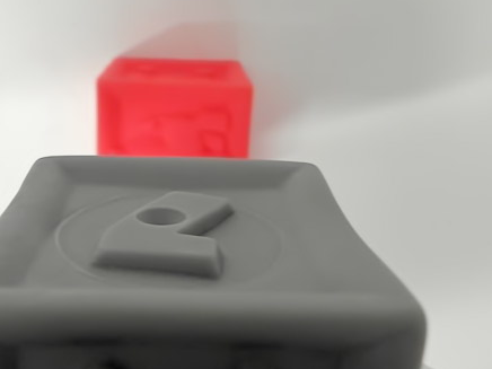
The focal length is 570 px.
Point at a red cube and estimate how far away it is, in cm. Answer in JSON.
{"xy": [163, 106], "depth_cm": 19.9}
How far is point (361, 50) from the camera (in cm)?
24.2
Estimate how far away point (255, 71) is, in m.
0.24
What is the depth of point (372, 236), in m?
0.27
